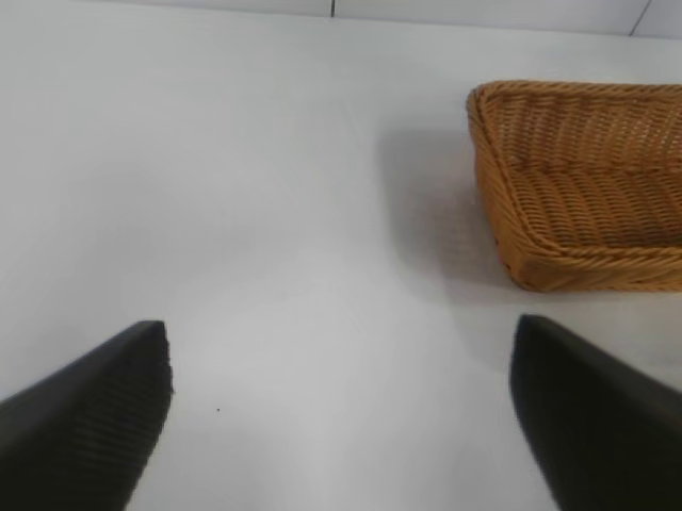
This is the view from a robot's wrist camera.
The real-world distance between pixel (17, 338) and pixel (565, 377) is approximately 396 millimetres.
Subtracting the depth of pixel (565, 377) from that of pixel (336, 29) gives 559 millimetres.
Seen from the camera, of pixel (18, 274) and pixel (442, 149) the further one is pixel (442, 149).
